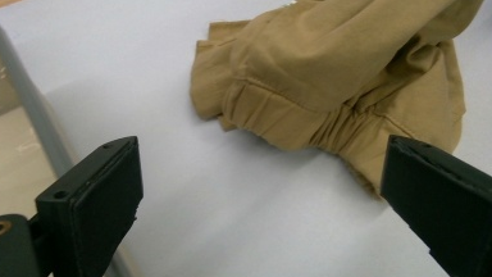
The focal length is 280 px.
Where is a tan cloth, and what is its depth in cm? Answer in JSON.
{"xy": [328, 76], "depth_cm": 15.0}
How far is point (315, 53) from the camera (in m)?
0.15
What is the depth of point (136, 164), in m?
0.09
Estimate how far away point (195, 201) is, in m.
0.19
